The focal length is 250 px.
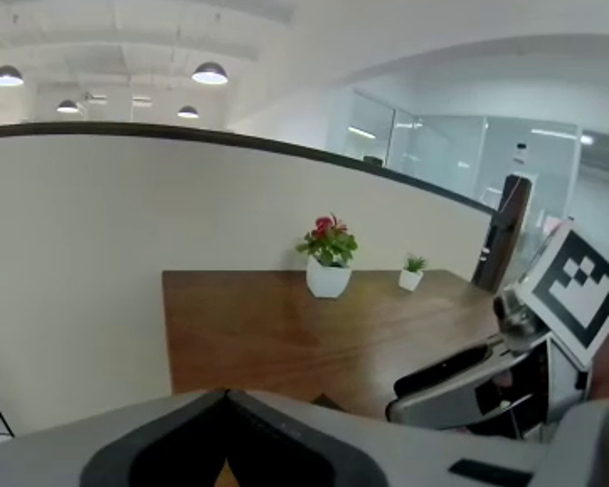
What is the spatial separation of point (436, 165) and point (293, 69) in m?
2.506

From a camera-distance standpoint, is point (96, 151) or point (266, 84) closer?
point (96, 151)

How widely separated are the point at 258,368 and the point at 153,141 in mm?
396

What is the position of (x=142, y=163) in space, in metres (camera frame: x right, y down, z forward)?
(-0.268, -0.147, 0.367)

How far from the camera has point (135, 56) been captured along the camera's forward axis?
346.8cm

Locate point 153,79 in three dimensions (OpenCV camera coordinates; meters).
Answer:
(-2.719, -3.400, 3.997)

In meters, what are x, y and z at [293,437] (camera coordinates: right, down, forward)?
(0.000, 0.058, 0.065)

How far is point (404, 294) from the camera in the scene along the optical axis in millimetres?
624

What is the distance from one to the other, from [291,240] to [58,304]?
52.4 centimetres

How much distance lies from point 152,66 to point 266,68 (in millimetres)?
2292

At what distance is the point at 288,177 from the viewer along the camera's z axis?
0.525 metres

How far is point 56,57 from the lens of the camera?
8.443 feet

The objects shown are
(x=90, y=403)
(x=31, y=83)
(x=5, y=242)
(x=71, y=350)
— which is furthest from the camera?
(x=31, y=83)

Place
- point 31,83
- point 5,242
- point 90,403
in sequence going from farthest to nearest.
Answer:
point 31,83 → point 90,403 → point 5,242

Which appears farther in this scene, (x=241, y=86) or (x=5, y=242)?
(x=241, y=86)

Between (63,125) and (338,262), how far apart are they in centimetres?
55.6

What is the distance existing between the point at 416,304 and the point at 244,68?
17.242 ft

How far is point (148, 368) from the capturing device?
0.476 m

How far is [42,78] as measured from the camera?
2573 mm

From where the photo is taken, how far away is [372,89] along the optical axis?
3.566 meters

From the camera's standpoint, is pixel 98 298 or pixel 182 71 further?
pixel 182 71

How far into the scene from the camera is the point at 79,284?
13.79 inches

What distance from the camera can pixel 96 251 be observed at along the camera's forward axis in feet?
1.170
